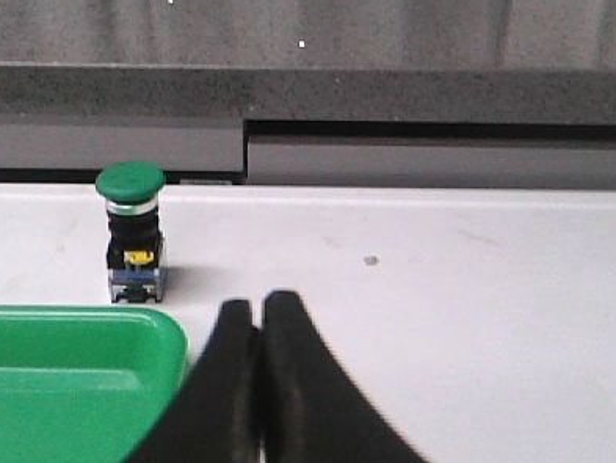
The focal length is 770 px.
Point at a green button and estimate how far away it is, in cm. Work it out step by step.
Position in the image: (129, 181)
Opposite edges: (96, 182), (163, 182)
Size in the image = 163 - 96 = 67 px
Real size ≈ 3.7 cm
Distance = focal length * real size / size in the image = 770 * 3.7 / 67 = 42.5 cm
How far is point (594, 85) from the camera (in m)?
0.517
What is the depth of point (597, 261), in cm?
48.8
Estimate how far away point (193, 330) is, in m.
0.428
